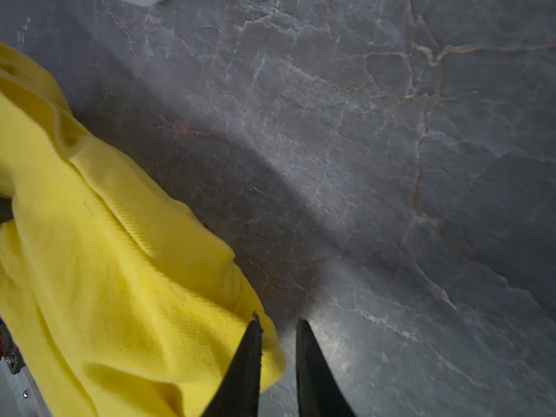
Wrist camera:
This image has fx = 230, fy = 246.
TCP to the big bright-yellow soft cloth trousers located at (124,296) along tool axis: 3 centimetres
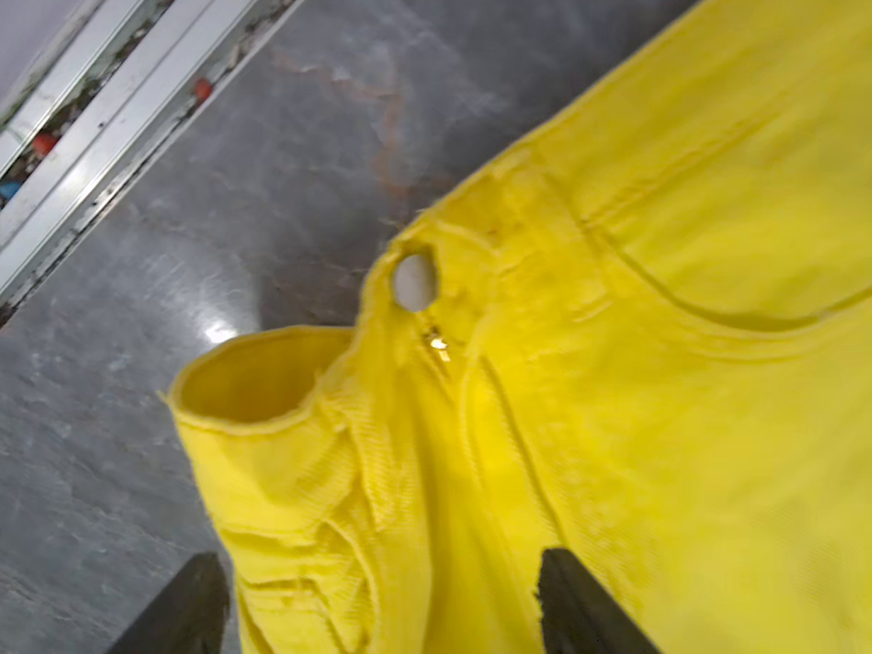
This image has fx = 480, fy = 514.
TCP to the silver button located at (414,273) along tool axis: 7 centimetres
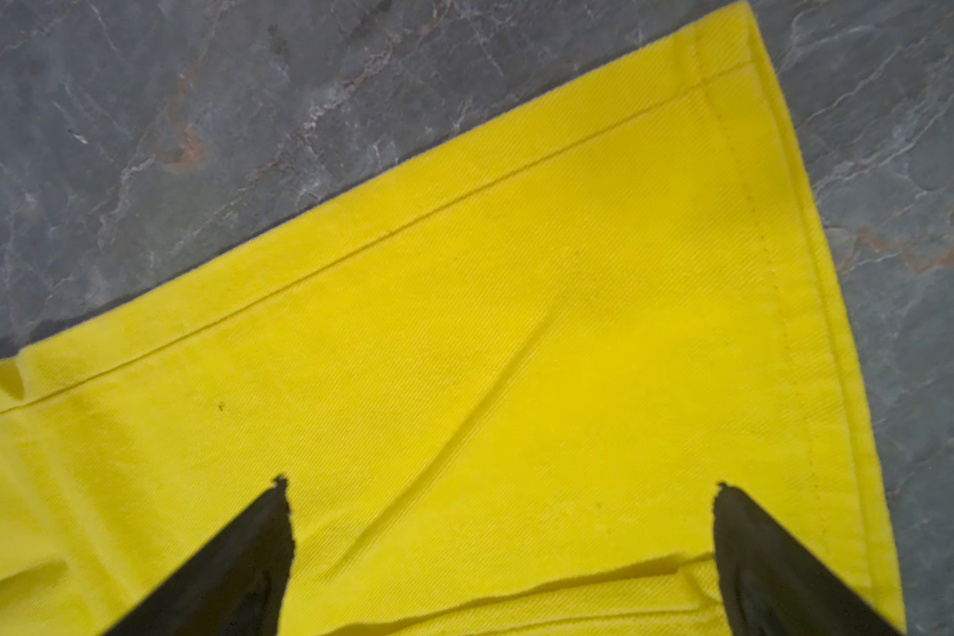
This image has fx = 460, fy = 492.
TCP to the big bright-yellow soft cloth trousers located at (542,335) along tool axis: 7 centimetres
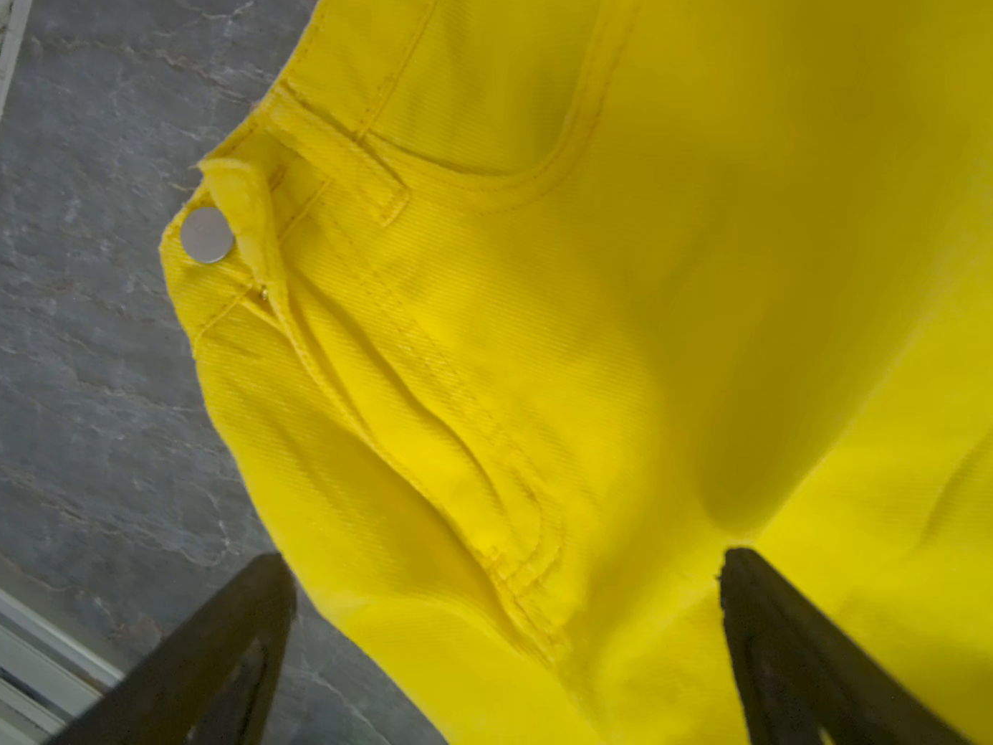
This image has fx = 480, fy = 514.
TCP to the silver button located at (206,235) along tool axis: 8 centimetres
